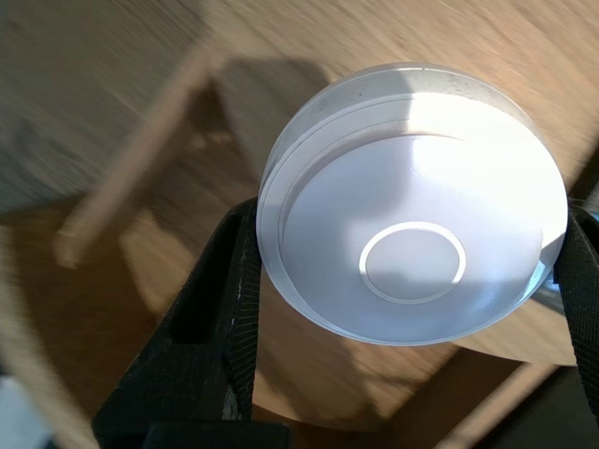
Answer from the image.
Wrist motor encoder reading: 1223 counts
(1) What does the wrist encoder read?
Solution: The wrist motor encoder reads 1223 counts.
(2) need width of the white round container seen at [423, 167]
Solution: 2.7 inches
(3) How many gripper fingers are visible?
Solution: Two fingers
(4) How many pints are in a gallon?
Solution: There are 8 pints in a gallon.
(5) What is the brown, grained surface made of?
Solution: Wood
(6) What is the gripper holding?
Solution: Container
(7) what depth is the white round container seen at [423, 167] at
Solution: 3.3 inches
